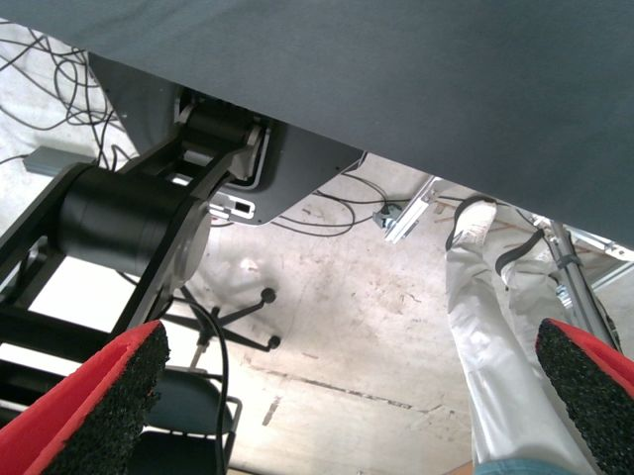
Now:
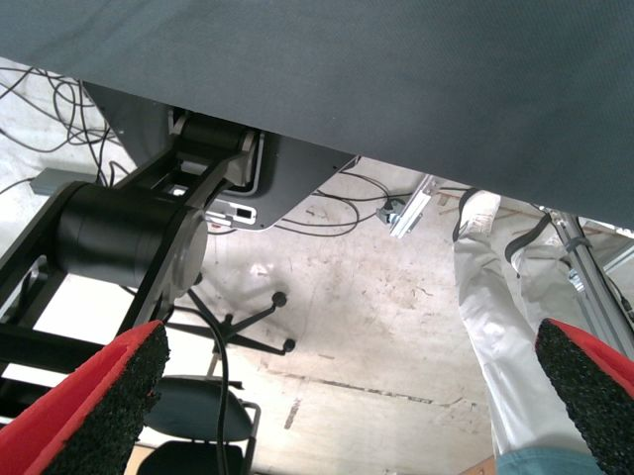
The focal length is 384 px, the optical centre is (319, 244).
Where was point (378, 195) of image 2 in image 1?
[376, 199]
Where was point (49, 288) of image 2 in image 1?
[47, 269]
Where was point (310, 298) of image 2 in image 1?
[299, 296]
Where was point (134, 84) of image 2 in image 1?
[178, 72]
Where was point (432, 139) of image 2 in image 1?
[471, 151]
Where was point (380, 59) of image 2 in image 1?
[433, 70]
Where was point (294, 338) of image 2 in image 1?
[280, 336]
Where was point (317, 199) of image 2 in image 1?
[315, 198]
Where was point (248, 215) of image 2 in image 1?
[246, 209]
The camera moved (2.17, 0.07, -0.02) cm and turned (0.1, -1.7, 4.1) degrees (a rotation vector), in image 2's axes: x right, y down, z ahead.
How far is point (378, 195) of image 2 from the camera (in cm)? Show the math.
In image 1: (376, 199)
Lens distortion: small
Without the rotation = (376, 199) rotated by (-0.1, 1.7, -4.1) degrees = (384, 195)
Shift in x = 384 - 378 = 6 px, too small to triangulate
Estimated depth ≈ 142.3 cm
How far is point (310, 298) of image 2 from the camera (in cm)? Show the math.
In image 1: (299, 296)
Lens distortion: small
Without the rotation = (299, 296) rotated by (-0.1, 1.7, -4.1) degrees = (314, 298)
Shift in x = 314 - 310 = 4 px, too small to triangulate
Estimated depth ≈ 190.4 cm
